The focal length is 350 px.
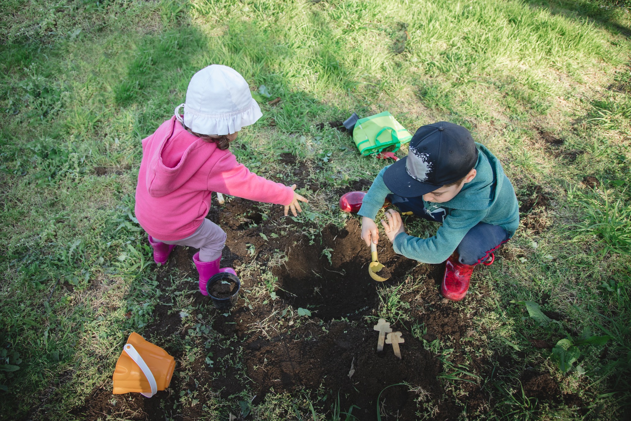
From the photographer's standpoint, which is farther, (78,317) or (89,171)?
(89,171)

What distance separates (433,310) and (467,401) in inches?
20.5

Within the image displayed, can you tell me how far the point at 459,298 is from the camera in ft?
7.35

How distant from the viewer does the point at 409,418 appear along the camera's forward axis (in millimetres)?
1816

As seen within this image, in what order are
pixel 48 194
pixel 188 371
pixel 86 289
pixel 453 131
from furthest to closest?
1. pixel 48 194
2. pixel 86 289
3. pixel 188 371
4. pixel 453 131

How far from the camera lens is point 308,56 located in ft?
12.6

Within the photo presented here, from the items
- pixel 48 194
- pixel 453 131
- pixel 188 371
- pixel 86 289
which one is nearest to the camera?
pixel 453 131

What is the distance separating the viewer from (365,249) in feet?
8.21

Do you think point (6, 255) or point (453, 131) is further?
point (6, 255)

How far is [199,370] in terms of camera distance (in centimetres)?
200

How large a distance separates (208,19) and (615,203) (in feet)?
14.7

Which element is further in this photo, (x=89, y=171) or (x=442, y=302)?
(x=89, y=171)

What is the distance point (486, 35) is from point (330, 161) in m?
2.62

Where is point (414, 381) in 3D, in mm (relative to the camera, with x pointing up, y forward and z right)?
(-933, 1914, 540)

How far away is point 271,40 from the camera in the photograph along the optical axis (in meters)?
3.97

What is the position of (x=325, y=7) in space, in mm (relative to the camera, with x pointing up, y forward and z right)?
(2504, 4316, 122)

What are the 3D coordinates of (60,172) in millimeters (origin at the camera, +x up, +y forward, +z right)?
(333, 3059, -2225)

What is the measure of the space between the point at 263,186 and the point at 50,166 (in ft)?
7.64

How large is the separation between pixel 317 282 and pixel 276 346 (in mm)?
539

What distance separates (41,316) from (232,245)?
1270mm

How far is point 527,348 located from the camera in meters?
2.06

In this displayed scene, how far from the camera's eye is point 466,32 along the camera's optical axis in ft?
13.5

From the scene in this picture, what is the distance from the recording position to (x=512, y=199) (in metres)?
2.03
